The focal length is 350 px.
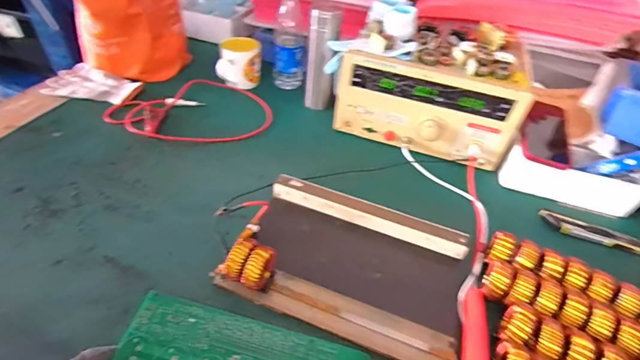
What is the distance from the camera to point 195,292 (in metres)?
0.43

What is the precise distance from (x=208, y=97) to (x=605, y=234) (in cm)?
77.4

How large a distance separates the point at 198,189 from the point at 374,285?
11.55 inches

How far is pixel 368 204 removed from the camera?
0.52m

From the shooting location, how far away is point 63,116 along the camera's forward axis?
0.65m

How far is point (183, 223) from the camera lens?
1.619 ft

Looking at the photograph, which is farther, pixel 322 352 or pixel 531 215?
pixel 531 215

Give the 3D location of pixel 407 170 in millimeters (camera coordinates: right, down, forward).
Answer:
(155, -18, 612)

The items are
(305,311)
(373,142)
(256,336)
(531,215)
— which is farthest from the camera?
(373,142)

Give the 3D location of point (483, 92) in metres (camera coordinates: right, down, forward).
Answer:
(0.268, -0.144, 0.565)

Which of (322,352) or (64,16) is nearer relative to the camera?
(322,352)

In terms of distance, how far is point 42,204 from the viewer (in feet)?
1.62

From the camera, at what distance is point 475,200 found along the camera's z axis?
0.57 m

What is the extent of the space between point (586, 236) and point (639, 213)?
0.19m

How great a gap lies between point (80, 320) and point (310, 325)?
26.0 cm

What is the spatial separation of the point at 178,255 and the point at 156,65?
1.605ft

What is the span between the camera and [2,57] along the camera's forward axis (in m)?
0.93

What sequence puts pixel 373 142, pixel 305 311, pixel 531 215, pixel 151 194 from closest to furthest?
pixel 305 311
pixel 151 194
pixel 531 215
pixel 373 142

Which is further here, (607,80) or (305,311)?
(607,80)

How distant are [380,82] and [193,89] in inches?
15.87

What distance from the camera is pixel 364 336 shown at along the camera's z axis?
1.311 feet

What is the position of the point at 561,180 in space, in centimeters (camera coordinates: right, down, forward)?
(47.0, 0.1, 67.3)

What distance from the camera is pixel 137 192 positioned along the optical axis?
530mm
